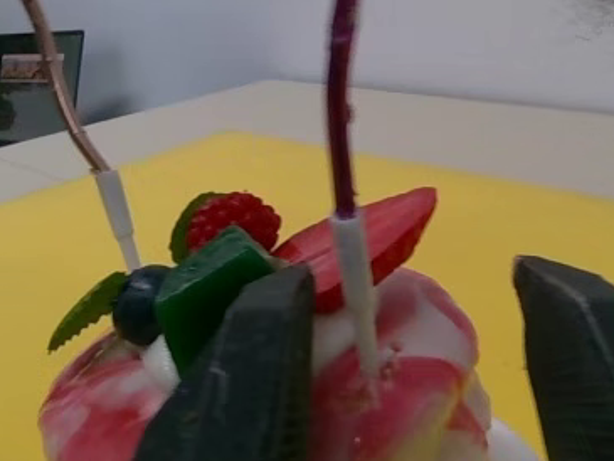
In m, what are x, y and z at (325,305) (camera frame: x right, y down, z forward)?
(0.003, 0.011, 0.100)

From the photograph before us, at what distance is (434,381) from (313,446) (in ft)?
0.07

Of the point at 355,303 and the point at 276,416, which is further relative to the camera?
the point at 355,303

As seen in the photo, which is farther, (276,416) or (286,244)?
(286,244)

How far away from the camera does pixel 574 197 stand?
0.40 meters

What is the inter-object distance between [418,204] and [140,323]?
0.05 m

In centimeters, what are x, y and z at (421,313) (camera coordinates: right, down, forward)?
(1.9, 1.4, 11.1)

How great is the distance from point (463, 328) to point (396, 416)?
0.081ft

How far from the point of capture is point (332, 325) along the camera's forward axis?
0.10m

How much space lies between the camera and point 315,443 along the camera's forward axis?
3.69 inches

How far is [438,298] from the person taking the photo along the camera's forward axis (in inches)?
4.60

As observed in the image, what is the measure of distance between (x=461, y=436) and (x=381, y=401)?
0.070 feet

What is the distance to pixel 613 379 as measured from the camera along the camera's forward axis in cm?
6.6

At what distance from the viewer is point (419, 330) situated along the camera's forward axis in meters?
0.11

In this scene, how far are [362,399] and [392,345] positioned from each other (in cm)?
1.1

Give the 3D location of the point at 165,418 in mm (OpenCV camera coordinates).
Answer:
(-14, 19, 67)

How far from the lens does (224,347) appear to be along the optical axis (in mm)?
74

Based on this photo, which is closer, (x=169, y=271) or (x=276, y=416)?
(x=276, y=416)

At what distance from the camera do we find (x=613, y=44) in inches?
24.83

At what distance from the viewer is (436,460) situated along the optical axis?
0.10 metres
